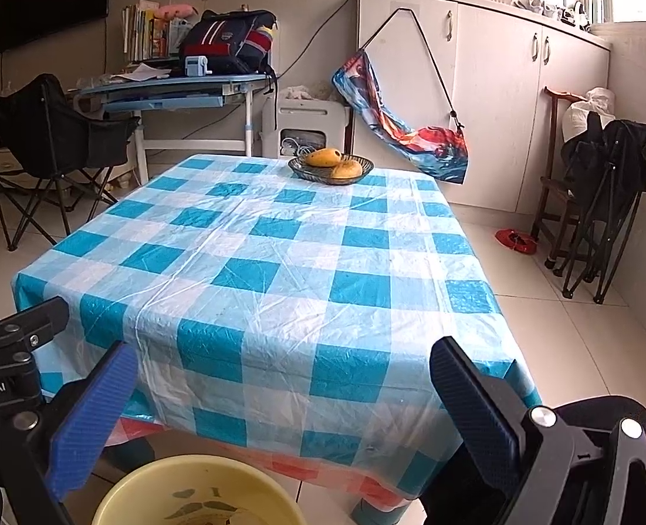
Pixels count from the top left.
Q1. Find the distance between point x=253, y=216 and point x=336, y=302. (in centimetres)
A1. Roughly 20.5 centimetres.

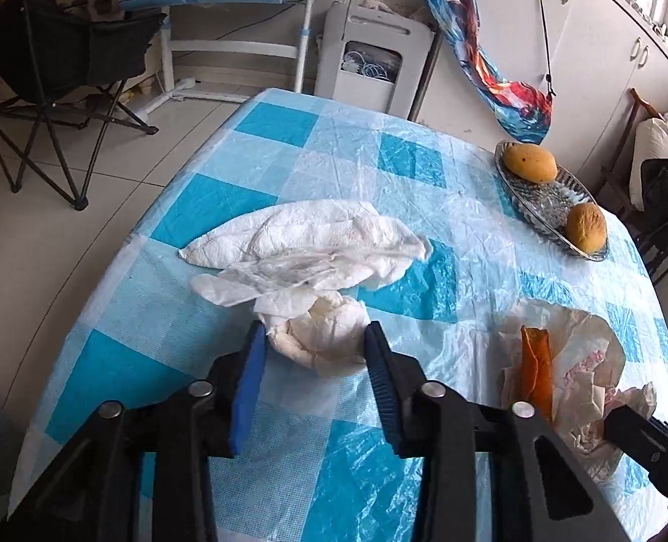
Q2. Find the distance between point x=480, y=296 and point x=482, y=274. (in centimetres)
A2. Roughly 1.7 centimetres.

